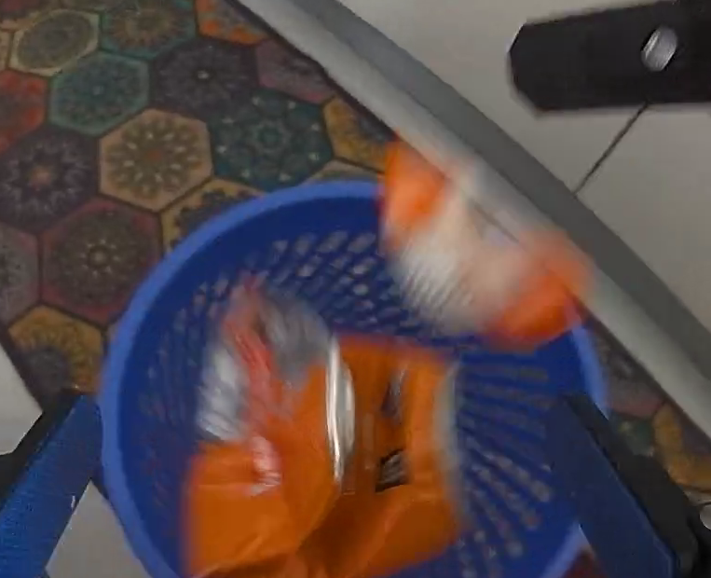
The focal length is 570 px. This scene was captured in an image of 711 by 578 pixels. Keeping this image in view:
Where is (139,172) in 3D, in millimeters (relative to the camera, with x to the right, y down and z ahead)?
(-234, -124, 581)

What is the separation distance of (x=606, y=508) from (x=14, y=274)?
1.896 ft

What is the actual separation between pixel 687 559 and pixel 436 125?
0.634 meters

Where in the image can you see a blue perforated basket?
(176, 291)

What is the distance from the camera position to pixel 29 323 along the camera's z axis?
0.498m

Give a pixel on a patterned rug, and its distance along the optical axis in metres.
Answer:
[139, 104], 0.614 metres

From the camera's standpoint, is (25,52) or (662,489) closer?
(662,489)

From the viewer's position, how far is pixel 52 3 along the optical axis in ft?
2.165

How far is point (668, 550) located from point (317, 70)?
0.678 meters

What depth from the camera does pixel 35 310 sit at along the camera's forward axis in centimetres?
50.4

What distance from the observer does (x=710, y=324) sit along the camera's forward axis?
41.6cm

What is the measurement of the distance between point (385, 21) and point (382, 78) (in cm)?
11.7

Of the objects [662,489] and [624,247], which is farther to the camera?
[624,247]

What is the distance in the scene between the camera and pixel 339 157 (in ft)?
2.042

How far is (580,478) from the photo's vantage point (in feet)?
0.344

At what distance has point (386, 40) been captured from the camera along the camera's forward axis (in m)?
0.650

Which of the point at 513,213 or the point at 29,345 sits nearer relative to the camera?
the point at 29,345

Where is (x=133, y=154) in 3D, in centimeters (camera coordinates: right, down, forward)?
(-24.5, -14.7, 59.0)

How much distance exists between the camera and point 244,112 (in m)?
0.630
